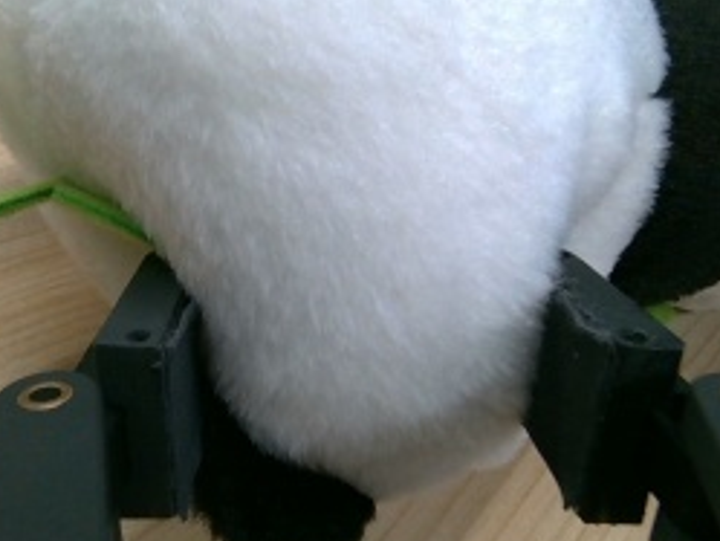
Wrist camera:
1. depth of the spot at pixel [550, 206]
Use cm.
10 centimeters
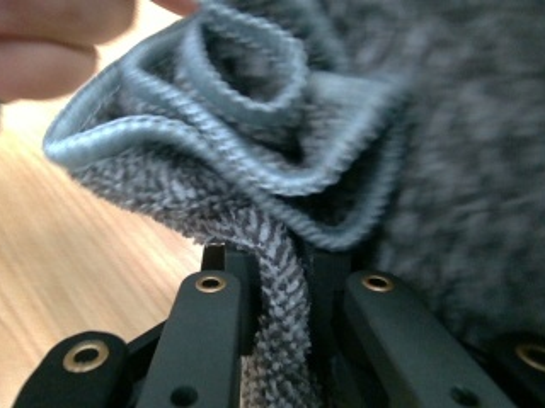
2. depth of the spot at pixel [266, 218]
Use cm.
8 centimeters
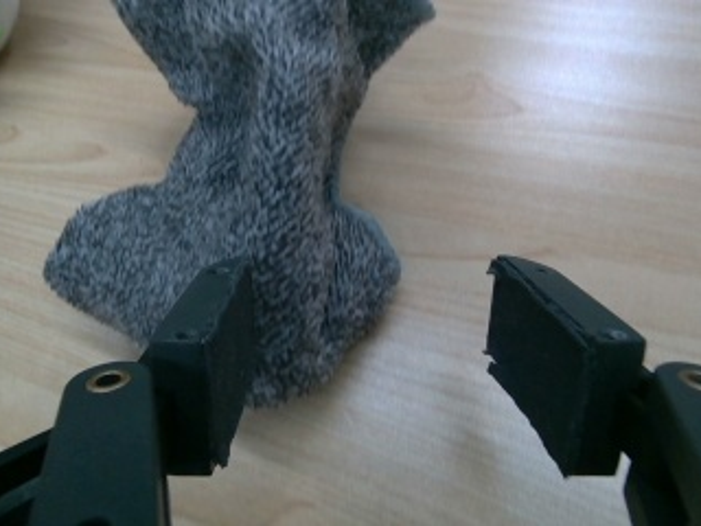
3. depth of the spot at pixel [220, 432]
Use cm.
7 centimeters
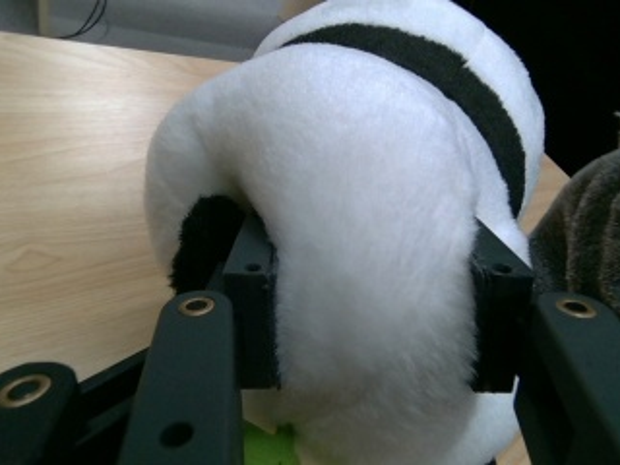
4. depth of the spot at pixel [586, 310]
Use cm.
7 centimeters
